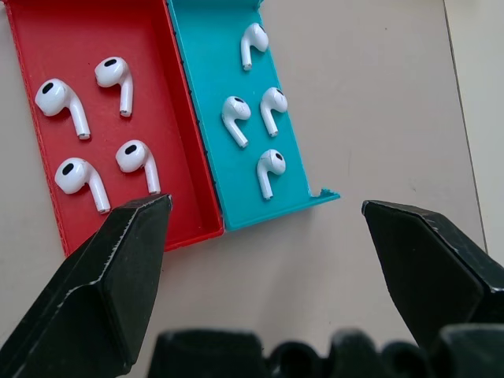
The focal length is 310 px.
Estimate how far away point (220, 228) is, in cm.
14.7
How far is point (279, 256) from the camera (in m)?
0.184
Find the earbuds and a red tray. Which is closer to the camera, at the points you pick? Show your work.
Earbuds: at (237, 109), depth ~ 18.1 cm
Red tray: at (47, 32), depth ~ 15.7 cm
Comparison: 15.7 < 18.1
Closer: red tray
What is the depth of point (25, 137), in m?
0.149
